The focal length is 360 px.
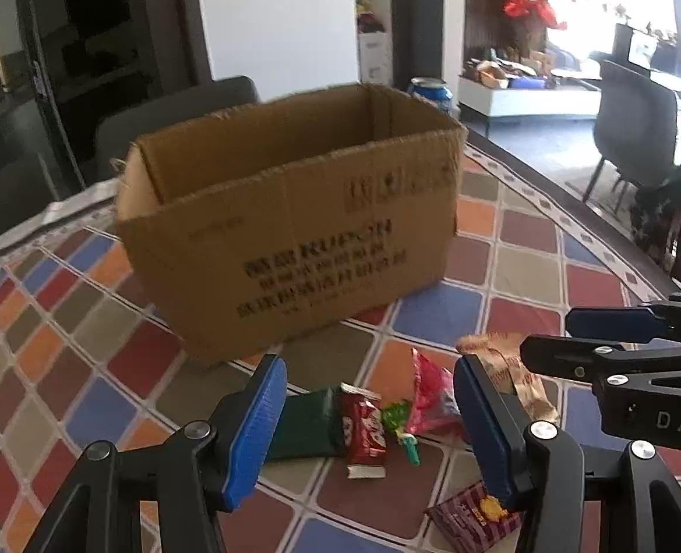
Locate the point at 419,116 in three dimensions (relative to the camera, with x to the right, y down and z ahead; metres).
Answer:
(0.062, -0.130, 0.265)

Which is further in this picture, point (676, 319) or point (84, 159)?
point (84, 159)

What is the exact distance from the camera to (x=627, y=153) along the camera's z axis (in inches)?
39.18

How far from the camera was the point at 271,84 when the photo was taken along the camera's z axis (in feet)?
4.159

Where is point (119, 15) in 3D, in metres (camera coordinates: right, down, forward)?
(-2.025, -2.262, 2.067)

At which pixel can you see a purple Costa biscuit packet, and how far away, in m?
[476,518], 0.167 m

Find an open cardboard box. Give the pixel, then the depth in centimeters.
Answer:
(292, 223), 21.2 centimeters

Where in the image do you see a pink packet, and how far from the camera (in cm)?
(432, 395), 20.3 cm

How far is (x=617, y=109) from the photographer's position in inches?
36.82

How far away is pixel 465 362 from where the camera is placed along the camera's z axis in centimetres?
10.6

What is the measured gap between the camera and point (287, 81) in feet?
4.206

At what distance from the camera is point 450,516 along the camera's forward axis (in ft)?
0.562

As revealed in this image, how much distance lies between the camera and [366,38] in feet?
9.647

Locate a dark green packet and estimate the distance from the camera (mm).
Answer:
(304, 425), 228 mm

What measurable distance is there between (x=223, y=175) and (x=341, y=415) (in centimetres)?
23.5

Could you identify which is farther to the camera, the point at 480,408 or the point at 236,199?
the point at 236,199

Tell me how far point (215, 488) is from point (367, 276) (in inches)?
8.46

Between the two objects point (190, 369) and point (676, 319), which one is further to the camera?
point (190, 369)

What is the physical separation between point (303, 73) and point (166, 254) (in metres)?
1.358

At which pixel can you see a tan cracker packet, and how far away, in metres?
(514, 374), 0.200 metres

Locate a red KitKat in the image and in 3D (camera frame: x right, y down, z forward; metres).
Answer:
[363, 422], at (0.013, 0.091, 0.209)

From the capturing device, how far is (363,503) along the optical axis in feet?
0.631

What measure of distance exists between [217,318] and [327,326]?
0.314ft
